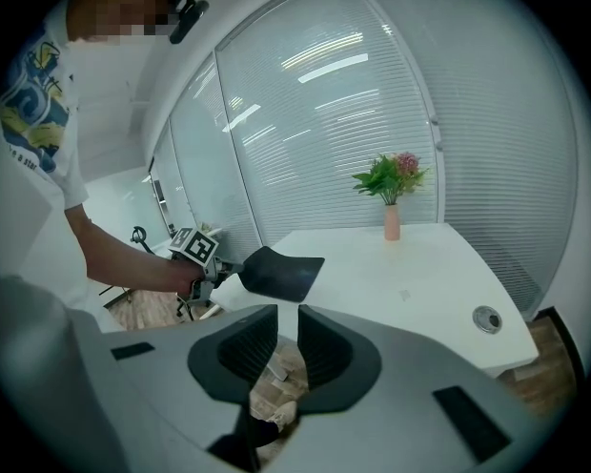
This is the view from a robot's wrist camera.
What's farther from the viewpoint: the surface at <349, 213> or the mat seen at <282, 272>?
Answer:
The surface at <349, 213>.
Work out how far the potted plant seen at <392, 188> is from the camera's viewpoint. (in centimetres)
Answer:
39.2cm.
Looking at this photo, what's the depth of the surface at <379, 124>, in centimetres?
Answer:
47.9cm.
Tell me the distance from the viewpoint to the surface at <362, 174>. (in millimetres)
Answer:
437mm.
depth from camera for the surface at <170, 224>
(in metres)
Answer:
2.837m.
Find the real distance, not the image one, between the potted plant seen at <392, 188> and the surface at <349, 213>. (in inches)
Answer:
12.7in.
